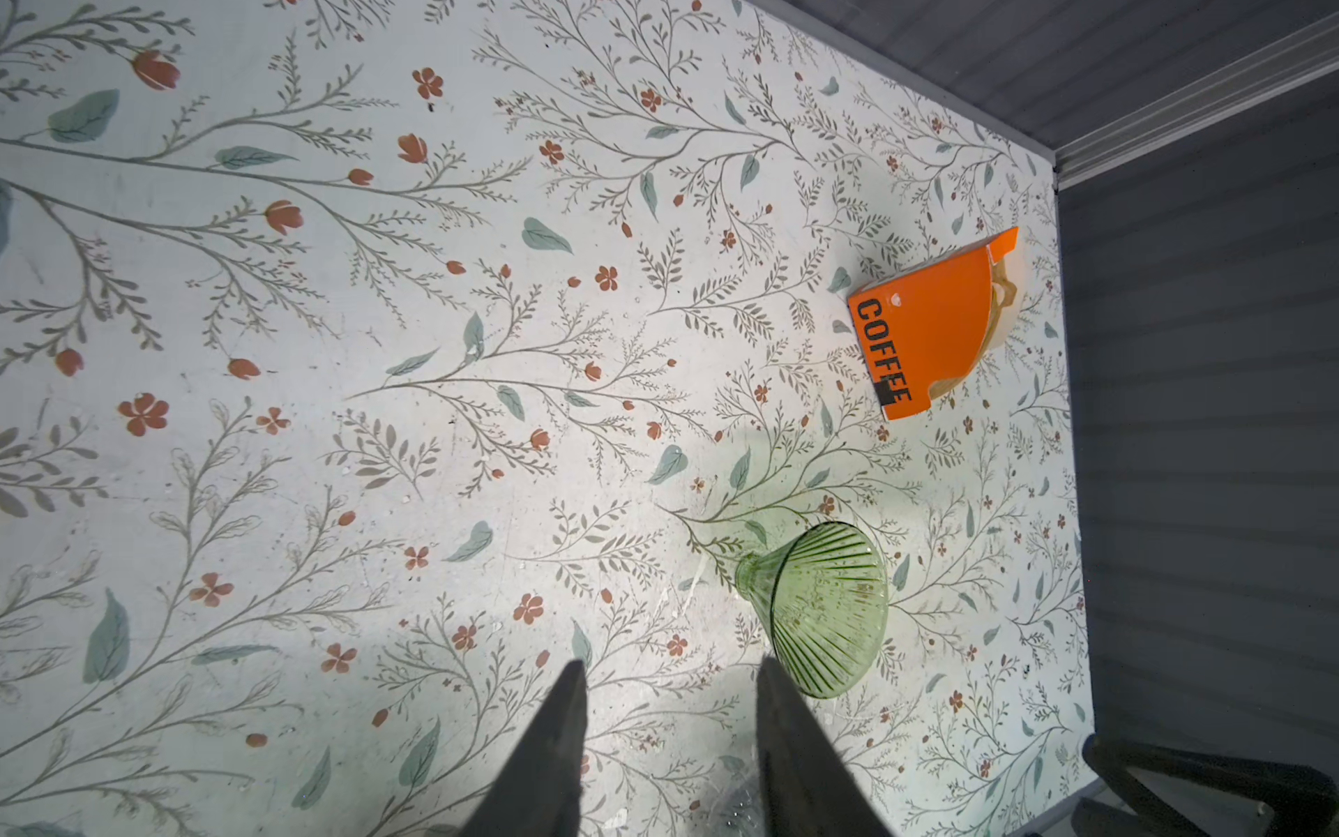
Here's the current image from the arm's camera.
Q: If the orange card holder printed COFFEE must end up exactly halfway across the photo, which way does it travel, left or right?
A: left
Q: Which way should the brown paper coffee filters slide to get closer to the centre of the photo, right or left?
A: left
